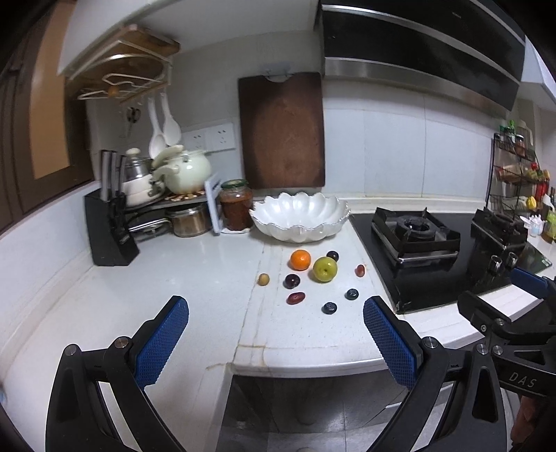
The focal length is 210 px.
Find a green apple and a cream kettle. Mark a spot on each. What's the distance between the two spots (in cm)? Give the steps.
Green apple: pixel (325, 267), depth ≈ 39.3 cm
Cream kettle: pixel (184, 170), depth ≈ 57.4 cm
Gap in the image plane ≈ 44.5 cm
Depth gap = 57.4 - 39.3 = 18.1 cm
Total distance = √(gap in the image plane² + depth gap²) = √(44.5² + 18.1²) = 48.0 cm
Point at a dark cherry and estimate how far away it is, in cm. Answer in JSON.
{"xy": [292, 280], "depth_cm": 39.7}
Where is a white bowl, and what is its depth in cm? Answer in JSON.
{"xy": [298, 218], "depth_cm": 68.6}
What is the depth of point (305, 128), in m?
0.613
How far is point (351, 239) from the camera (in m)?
0.549
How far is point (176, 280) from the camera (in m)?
0.453
